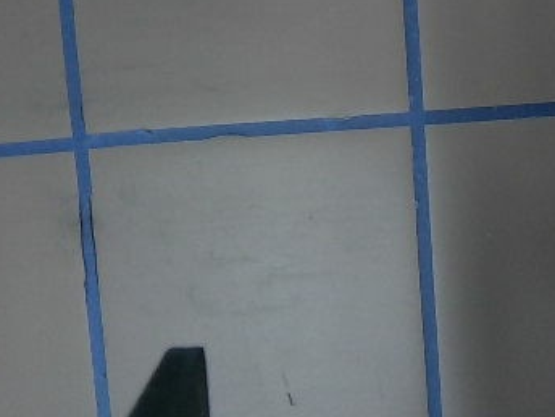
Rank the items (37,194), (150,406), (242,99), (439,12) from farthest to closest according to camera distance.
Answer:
(37,194) → (242,99) → (439,12) → (150,406)

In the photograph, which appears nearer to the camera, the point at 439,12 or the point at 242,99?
the point at 439,12

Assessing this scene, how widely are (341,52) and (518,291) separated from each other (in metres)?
0.21

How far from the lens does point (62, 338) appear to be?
1.902 feet

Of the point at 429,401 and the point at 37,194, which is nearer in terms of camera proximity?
the point at 429,401

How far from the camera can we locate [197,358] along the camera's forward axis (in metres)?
0.14

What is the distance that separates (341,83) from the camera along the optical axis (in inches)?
20.51

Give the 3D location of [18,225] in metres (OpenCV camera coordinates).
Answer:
(-0.188, 0.011, 0.578)

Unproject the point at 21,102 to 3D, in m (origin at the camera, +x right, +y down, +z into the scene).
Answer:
(-0.186, -0.078, 0.570)

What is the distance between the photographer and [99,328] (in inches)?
22.57

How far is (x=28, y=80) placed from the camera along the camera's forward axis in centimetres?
56.7

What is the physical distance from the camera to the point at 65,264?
574mm

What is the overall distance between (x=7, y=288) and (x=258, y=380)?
198 millimetres

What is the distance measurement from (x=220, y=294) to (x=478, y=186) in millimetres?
200

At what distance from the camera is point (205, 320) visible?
1.826 feet

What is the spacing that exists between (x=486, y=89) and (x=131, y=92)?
0.835 feet

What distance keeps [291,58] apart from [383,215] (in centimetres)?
12.9

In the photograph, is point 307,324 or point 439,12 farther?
point 307,324

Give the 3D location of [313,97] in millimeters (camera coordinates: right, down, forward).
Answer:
(25, -78, 526)

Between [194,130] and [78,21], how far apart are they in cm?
11.7

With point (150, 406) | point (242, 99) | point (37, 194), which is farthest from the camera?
point (37, 194)

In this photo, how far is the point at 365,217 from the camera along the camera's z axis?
52.6 centimetres

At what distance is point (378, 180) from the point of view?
1.712 feet
